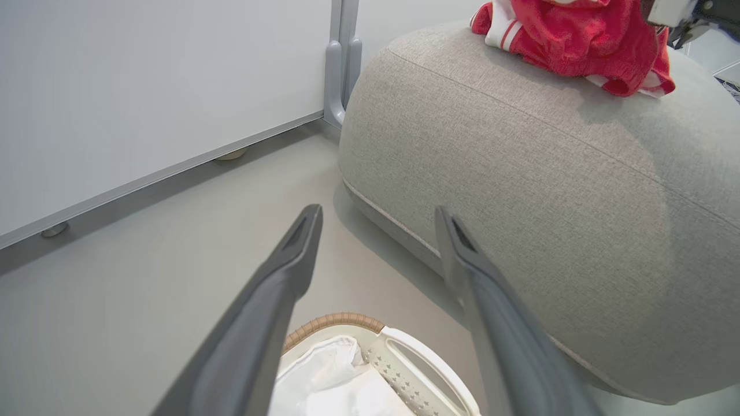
the spot at (624, 175) depth estimate: 24.8 centimeters
the spot at (507, 89) → the spot at (284, 189) length: 45.3 centimeters
estimated depth of the spot at (507, 89): 29.7 centimeters
nearest to cam (the spot at (292, 20)|the spot at (486, 170)): the spot at (486, 170)
camera range to the spot at (642, 143): 25.3 centimeters
the spot at (284, 189) vs the spot at (111, 54) nearer: the spot at (111, 54)
distance from the spot at (624, 175) to the spot at (486, 170): 12.0 centimeters
